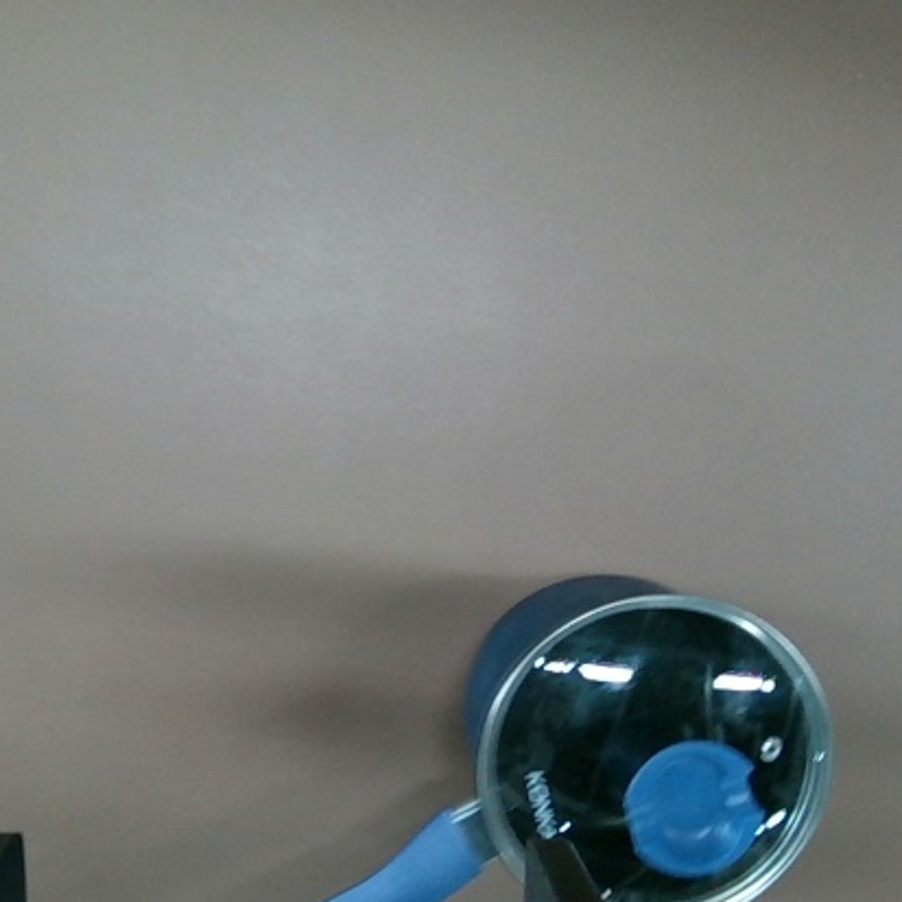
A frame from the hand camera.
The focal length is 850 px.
- From the camera's angle, does the blue handle head right if it's pushed at the blue knob?
(A) no
(B) yes
- (B) yes
- If the blue handle stays put and the blue knob is nudged sideways toward it, is the blue knob nudged left or right?
(A) right
(B) left
- (B) left
